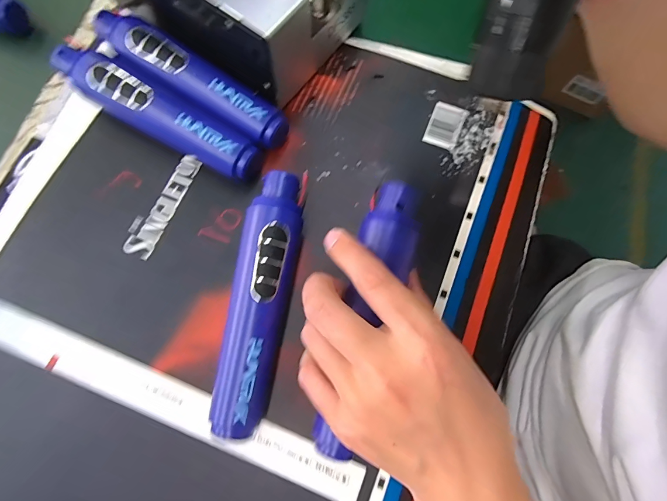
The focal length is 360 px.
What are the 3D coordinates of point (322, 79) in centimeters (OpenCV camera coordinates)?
(-1.0, -14.6, 31.2)

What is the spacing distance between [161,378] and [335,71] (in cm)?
27.8

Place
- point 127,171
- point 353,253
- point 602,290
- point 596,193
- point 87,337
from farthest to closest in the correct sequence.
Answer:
point 596,193 > point 602,290 > point 127,171 > point 87,337 > point 353,253

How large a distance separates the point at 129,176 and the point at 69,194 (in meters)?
0.045

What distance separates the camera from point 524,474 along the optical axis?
14.41 inches

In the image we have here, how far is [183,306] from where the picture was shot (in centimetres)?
26.7

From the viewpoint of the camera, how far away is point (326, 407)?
0.201 m

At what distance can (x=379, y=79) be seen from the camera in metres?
0.315

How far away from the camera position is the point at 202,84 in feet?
0.902

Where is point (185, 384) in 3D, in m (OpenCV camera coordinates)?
(-0.102, 0.092, 0.252)

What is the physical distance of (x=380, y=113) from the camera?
30.9 cm

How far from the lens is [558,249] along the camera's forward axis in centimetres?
44.9

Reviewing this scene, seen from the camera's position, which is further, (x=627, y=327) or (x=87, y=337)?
(x=627, y=327)

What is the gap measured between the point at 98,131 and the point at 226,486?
0.309 meters

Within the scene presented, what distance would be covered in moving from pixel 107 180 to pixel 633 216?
109.6cm

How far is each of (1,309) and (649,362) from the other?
0.471 m

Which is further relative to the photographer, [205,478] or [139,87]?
[205,478]

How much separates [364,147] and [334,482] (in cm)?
24.4

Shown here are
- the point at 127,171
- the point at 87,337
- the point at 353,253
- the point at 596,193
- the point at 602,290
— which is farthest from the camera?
the point at 596,193

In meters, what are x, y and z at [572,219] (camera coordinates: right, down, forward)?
(0.619, -0.081, 0.947)

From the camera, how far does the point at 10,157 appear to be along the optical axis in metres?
0.294

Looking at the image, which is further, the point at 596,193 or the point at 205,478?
the point at 596,193

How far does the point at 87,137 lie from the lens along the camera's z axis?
0.287 metres
